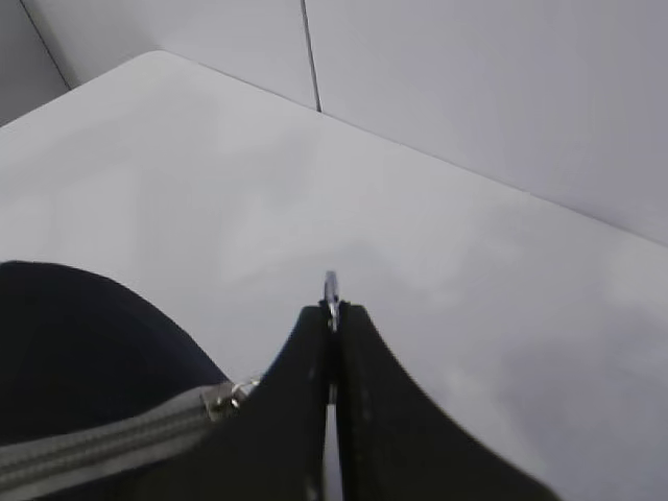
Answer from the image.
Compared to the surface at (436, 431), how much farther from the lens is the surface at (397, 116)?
~41.1cm
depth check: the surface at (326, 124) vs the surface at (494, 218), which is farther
the surface at (326, 124)
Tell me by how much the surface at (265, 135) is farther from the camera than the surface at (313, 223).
~10.0cm
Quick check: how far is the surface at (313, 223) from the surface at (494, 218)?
~15.2cm
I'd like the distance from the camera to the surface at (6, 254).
~45.8cm
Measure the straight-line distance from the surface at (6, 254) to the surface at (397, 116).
~37.3cm
